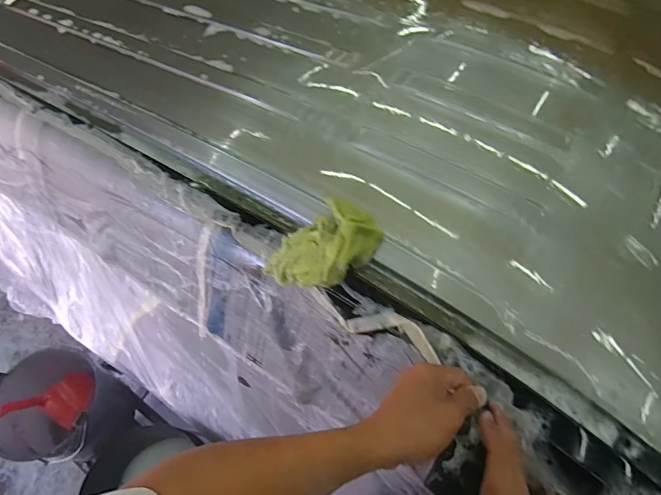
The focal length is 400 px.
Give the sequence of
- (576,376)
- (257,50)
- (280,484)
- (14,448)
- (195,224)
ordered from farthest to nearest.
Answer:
(14,448), (257,50), (195,224), (576,376), (280,484)

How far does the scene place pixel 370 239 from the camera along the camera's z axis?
55.9 centimetres

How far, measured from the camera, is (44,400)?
1214 mm

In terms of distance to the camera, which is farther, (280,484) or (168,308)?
(168,308)

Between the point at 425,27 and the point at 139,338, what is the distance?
0.938 m

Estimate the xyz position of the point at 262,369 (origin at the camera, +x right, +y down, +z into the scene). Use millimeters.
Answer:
(-120, 215, 699)

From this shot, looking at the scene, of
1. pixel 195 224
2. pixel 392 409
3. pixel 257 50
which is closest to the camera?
pixel 392 409

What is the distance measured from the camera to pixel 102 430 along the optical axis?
1.270m

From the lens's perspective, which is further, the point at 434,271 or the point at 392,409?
the point at 434,271

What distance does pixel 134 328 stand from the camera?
928 millimetres

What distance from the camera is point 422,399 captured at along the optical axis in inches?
14.44

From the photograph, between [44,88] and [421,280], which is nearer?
[421,280]

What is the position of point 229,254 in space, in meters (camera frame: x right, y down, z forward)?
(-0.157, 0.010, 0.613)

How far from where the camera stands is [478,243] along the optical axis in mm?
594

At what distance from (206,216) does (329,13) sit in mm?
554

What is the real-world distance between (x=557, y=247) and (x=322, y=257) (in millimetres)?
342

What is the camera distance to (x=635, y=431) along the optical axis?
0.495 meters

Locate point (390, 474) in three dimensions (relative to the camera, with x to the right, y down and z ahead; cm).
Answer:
(10.4, 39.4, 68.7)

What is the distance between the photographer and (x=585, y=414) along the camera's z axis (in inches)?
19.90

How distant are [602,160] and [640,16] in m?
0.477

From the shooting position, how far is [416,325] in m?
0.525

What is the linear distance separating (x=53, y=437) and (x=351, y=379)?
1140mm

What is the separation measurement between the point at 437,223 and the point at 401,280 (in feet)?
0.359
